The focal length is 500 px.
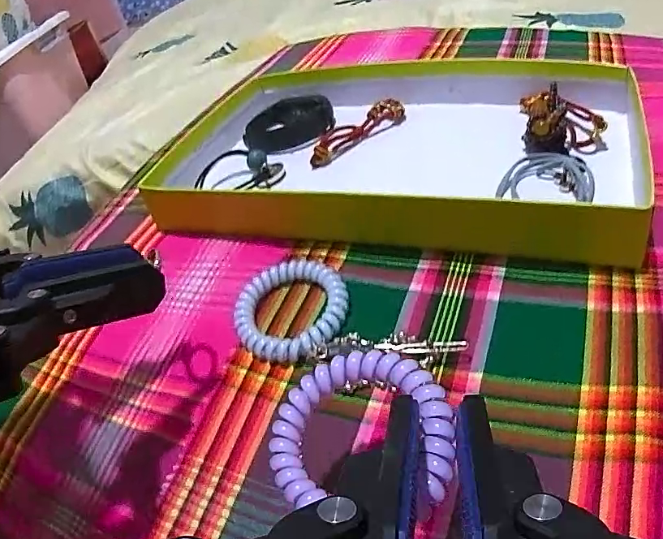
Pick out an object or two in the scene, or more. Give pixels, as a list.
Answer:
- lilac coil bracelet [355,399]

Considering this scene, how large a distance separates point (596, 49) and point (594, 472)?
35.9cm

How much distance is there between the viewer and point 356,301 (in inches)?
8.66

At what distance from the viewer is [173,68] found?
849 mm

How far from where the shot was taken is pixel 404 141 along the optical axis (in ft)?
0.99

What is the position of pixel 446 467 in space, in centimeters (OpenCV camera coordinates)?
(2.7, 4.8, 11.3)

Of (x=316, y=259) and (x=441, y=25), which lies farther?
(x=441, y=25)

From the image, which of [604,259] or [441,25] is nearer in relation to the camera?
[604,259]

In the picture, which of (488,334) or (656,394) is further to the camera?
(488,334)

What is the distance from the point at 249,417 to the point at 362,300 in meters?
0.07

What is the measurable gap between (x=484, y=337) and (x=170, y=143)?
1.072 feet

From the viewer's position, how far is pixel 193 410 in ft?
0.66

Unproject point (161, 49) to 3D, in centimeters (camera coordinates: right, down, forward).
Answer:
(-41.0, -49.4, 102.5)

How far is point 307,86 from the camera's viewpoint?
366 mm

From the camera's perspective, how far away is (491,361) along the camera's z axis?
17.9cm

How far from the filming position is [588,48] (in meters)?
0.35

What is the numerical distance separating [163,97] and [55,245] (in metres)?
0.28

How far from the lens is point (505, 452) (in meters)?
0.09
